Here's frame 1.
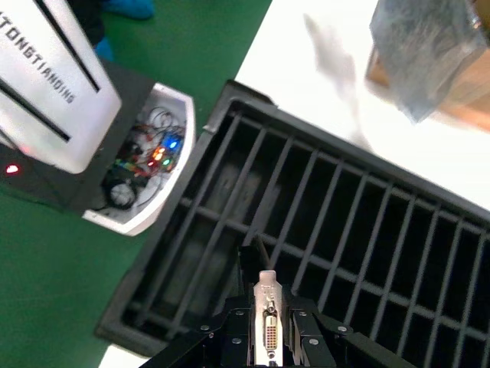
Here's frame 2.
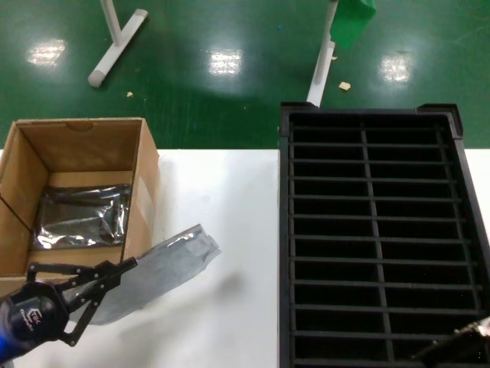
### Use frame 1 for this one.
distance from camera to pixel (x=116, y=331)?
approximately 31.5 cm

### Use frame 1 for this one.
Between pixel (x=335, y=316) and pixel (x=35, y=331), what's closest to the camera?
pixel (x=335, y=316)

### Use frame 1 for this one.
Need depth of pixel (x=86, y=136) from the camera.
approximately 87.3 cm

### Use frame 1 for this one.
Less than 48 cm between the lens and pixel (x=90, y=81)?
no

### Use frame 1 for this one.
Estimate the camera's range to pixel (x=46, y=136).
approximately 70.9 cm

